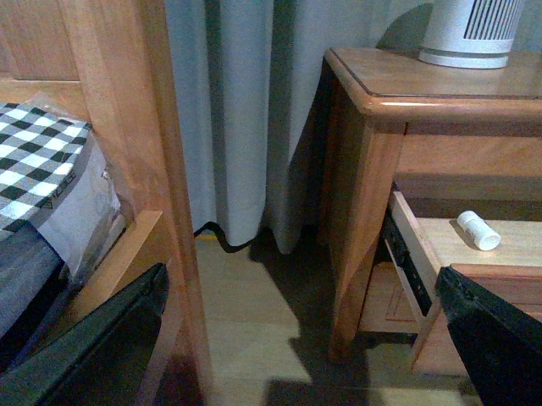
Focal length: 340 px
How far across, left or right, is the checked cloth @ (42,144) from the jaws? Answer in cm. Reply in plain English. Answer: The side-to-side move that centers the gripper on the checked cloth @ (42,144) is 18.2 cm to the left.
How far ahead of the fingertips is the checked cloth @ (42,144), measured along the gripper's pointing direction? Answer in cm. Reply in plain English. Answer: The axial distance from the jaws to the checked cloth @ (42,144) is 16.8 cm.
